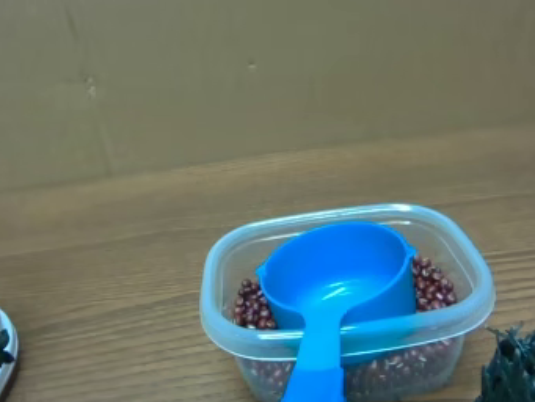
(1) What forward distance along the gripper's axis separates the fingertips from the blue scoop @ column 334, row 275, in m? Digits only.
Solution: 0.208
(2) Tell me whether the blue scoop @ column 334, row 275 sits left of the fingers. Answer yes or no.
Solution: no
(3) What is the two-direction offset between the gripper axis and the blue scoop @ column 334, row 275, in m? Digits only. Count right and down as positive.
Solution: (0.060, 0.127)
